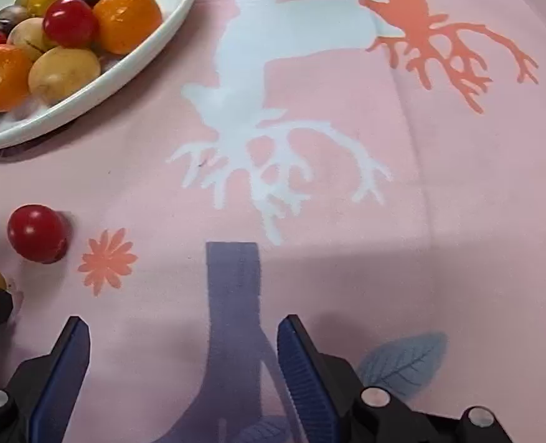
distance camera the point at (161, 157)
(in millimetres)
194 millimetres
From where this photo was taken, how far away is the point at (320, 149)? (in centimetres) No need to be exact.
19 centimetres
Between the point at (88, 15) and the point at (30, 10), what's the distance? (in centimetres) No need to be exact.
11 centimetres
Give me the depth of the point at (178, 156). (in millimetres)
193 millimetres
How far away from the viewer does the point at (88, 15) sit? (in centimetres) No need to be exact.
18 centimetres
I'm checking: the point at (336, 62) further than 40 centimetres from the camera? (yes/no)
no
